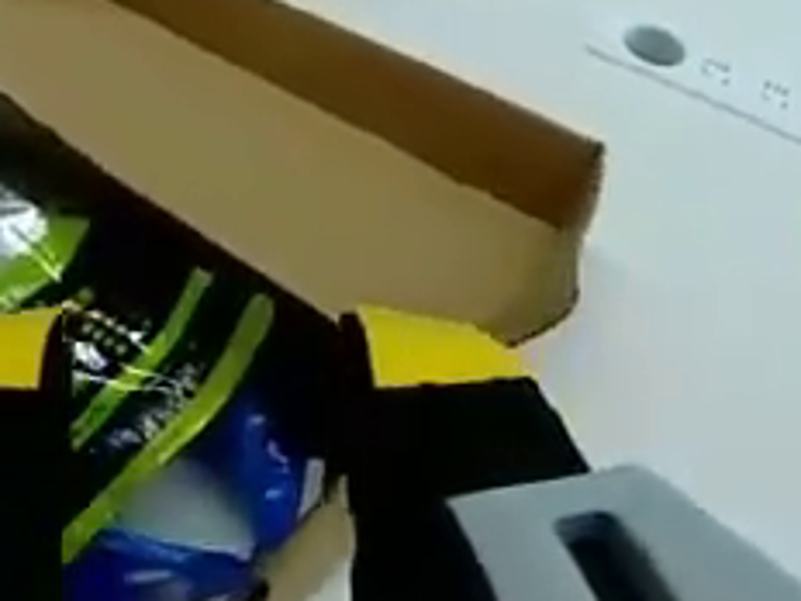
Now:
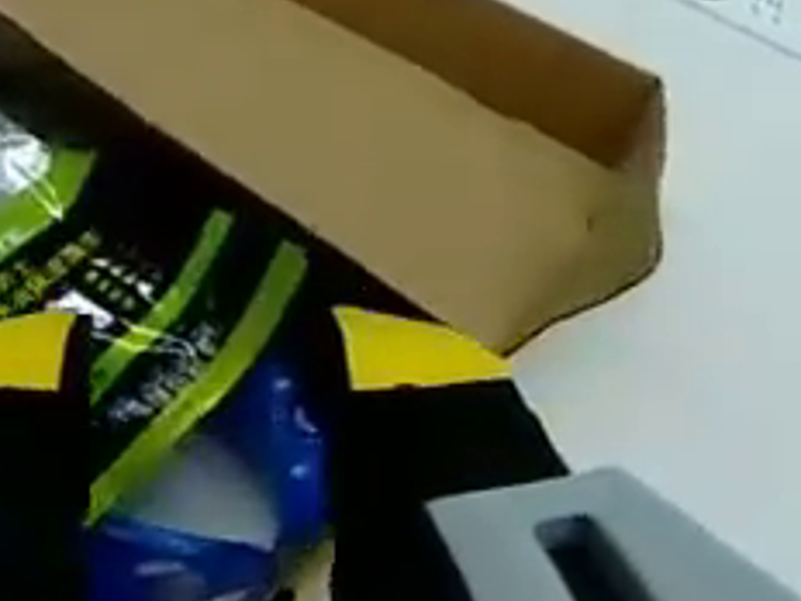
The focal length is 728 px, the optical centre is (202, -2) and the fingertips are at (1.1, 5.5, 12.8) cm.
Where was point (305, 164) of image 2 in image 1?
[276, 226]
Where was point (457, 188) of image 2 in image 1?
[409, 247]
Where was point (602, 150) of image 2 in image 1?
[547, 210]
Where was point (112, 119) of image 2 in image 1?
[101, 187]
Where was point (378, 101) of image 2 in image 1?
[340, 172]
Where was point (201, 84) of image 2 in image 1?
[182, 158]
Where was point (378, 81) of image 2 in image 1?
[341, 152]
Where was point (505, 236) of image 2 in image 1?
[451, 287]
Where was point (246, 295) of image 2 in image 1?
[224, 339]
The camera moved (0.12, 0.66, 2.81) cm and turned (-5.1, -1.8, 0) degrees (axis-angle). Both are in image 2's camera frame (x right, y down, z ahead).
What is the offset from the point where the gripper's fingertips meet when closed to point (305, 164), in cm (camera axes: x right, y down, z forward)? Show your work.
Match in image 1: (276, 226)
Lens distortion: too large to triangulate
Depth by eye: about 18.6 cm
Right of the camera = (x - centre x) * depth / focal length = (305 - 202) * 18.6 / 728 = 2.6 cm
Down from the camera = (y - centre y) * depth / focal length = (164 - (-2)) * 18.6 / 728 = 4.2 cm
Offset = (right, down, depth) - fingertips = (2.6, 4.2, 18.6) - (1.1, 5.5, 12.8) = (1.5, -1.3, 5.8) cm
Between the fingers? no
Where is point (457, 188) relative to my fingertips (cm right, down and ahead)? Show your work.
Match in image 1: (409, 247)
Lens distortion: large, but it has little effect on this depth
With the camera's turn undone = (409, 247) rotated by (5.1, 1.8, 0) degrees = (428, 179)
Parallax in x = 428 - 457 = -29 px
Pixels from centre = 428 - 202 = 226 px
Depth = (focal length * move right - pixels from centre * move ahead) / parallax = (728 * 0.12 - 226 * 2.81) / (-29) = (87.36 - 635.06) / (-29) = -547.7 / (-29) = 18.9 cm
Right of the camera: about 7.1 cm
Down from the camera: about 5.3 cm
Offset = (right, down, depth) - fingertips = (7.1, 5.3, 18.9) - (1.1, 5.5, 12.8) = (6.0, -0.2, 6.1) cm
Between the fingers? no
